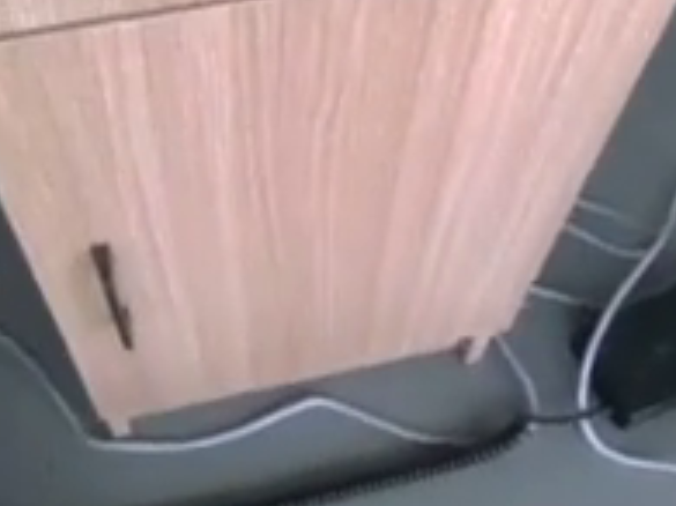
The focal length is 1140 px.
(1) From the spot at pixel (95, 185), how far is the spot at pixel (15, 438) in centimeters? Reply in plain English.
Solution: I'd say 47.0 cm.
(2) Quick one: depth of the spot at pixel (542, 362) in centimeters? Reply in plain English.
Solution: I'd estimate 103.5 cm.
(3) Please determine how far apart the spot at pixel (542, 362) and the spot at pixel (60, 102) are. [centimeters] Reply in plain English.
Solution: Roughly 65.4 cm in a straight line.
(4) Which is closer to the camera if you compare the spot at pixel (452, 178) and the spot at pixel (95, 185)? Reply in plain English.
Solution: Going with the spot at pixel (95, 185).
(5) Estimate, in the real 3D scene, the distance from the spot at pixel (639, 348) to the spot at pixel (452, 178). [centimeters] Reply in plain English.
Solution: approx 44.9 cm
